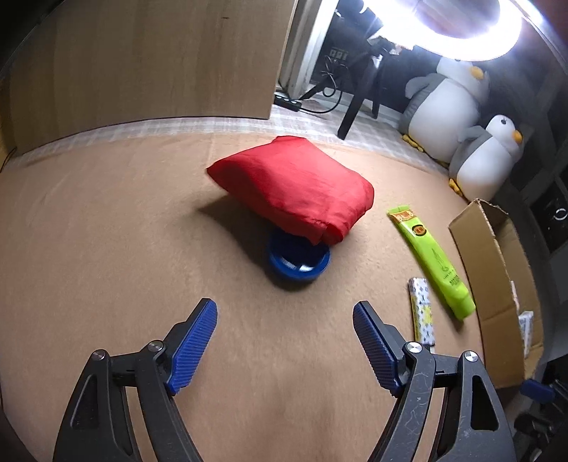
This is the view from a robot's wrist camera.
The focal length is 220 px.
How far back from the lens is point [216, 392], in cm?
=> Maybe 11.2 cm.
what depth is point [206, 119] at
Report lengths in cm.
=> Maybe 25.7 cm.
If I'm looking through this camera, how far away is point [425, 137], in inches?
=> Close to 13.7 in.
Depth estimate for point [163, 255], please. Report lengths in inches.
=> Close to 5.9 in.
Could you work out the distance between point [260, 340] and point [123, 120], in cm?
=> Straight line: 34.7 cm.
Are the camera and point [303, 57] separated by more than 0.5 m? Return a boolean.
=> false
